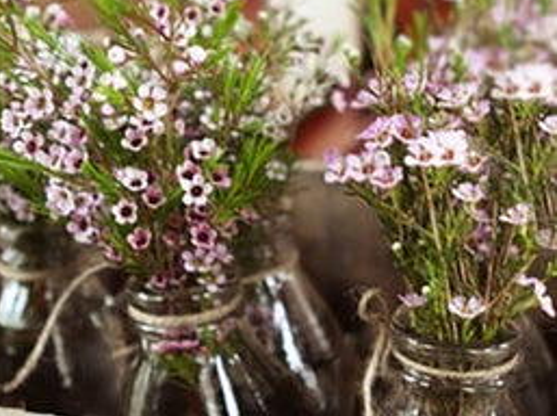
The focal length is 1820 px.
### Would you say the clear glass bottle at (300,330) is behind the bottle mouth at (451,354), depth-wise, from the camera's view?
Yes

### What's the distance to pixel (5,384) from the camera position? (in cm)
68.4 centimetres

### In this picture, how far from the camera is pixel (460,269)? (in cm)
57.5 centimetres

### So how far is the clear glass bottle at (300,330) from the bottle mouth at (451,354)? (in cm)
13.4 centimetres

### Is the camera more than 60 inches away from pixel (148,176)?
No

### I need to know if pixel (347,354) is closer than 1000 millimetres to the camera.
Yes

